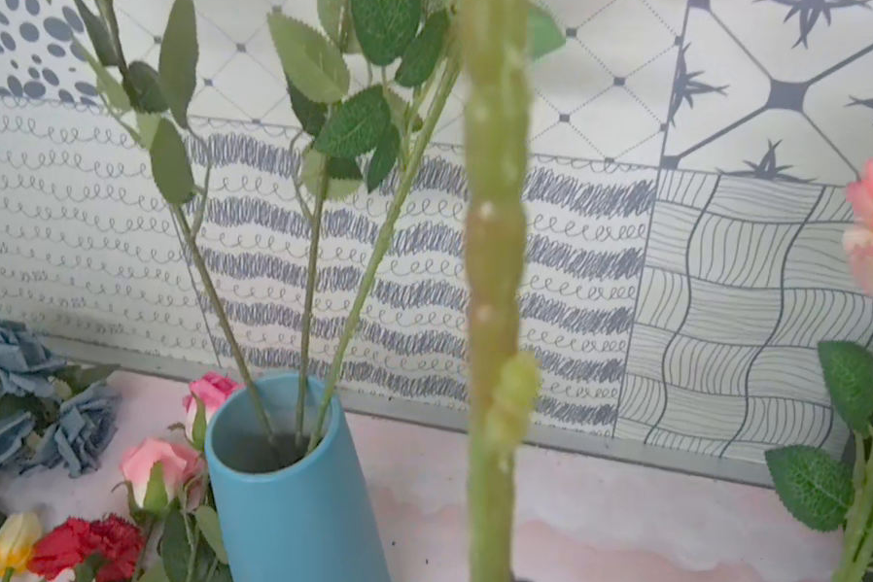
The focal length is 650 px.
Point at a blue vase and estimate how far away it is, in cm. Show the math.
Position in the image: (303, 542)
Opposite edges: (229, 560), (375, 521)
Size in the image = √((375 − 229)² + (560 − 521)²) = 151 px
Physical size ≈ 8.2 cm
Distance from the camera = focal length × physical size / size in the image = 650 × 8.2 / 151 = 35.3 cm
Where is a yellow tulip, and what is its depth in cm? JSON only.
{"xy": [12, 546], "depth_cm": 49.3}
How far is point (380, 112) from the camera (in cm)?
29.6
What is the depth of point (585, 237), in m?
0.51
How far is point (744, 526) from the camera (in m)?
0.54
